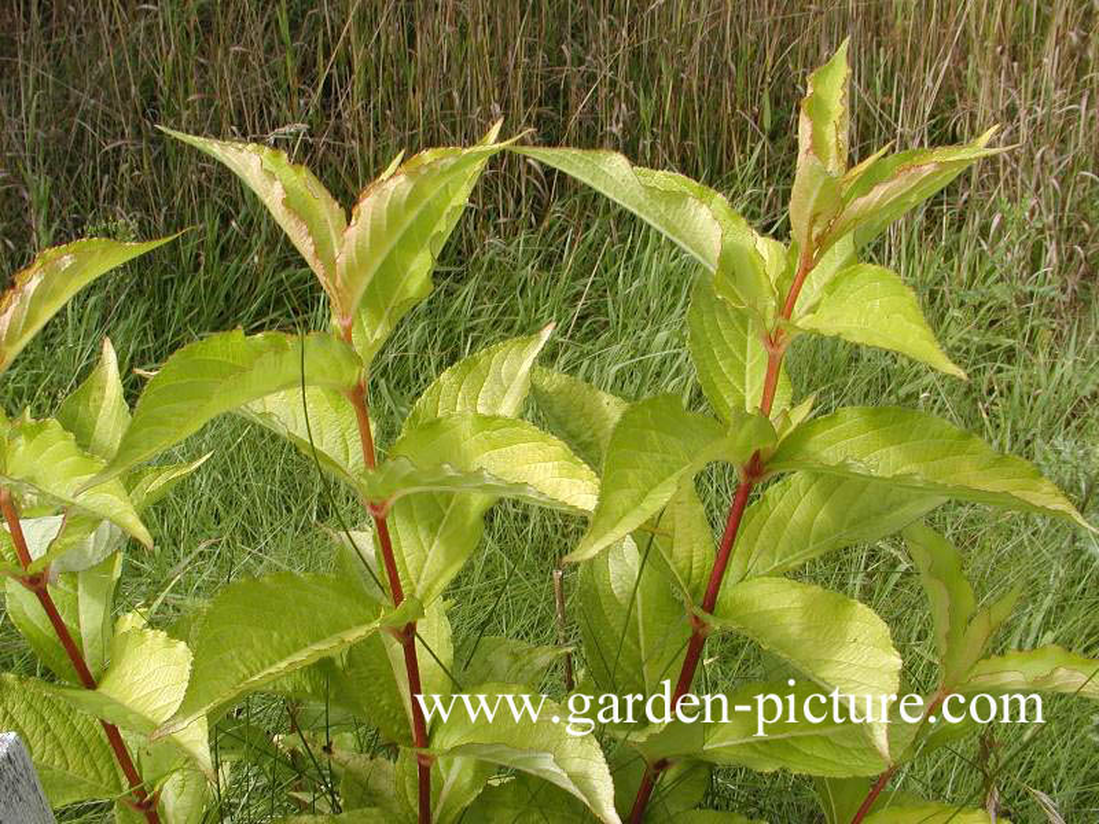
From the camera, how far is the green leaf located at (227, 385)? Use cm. about 62.7cm
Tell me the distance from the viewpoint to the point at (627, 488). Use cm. about 67.1cm
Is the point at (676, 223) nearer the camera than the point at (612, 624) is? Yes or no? yes
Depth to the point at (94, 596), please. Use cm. about 78.5cm
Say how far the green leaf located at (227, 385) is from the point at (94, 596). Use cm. about 19.3cm
